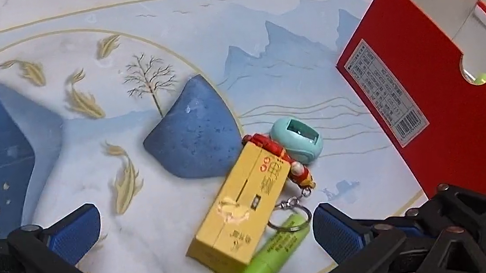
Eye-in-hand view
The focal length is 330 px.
the yellow box located at column 241, row 209 measured width (cm): 3.2
the red box located at column 446, row 116 camera range (cm): 21.6
measured distance the red box located at column 446, row 116 to the yellow box located at column 241, row 209 (cm): 18.6
